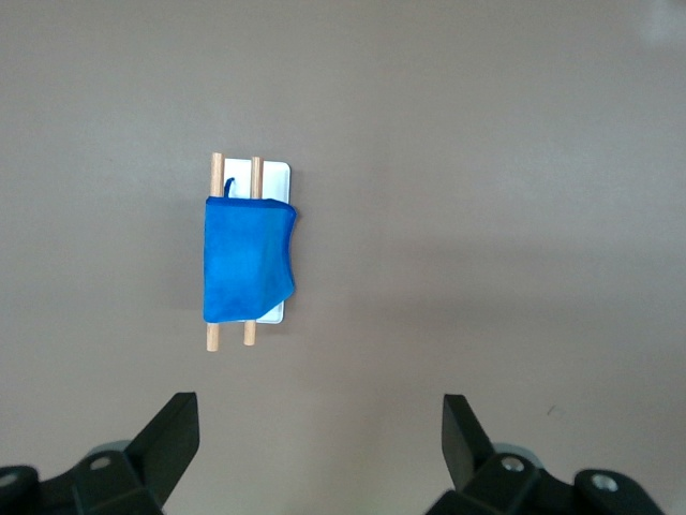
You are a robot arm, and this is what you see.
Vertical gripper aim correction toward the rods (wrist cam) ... Up.
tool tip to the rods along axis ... 329 mm.
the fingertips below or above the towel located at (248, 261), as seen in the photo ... Below.
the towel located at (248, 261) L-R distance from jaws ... Left: 113 mm.
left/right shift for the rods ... Left: 141 mm.
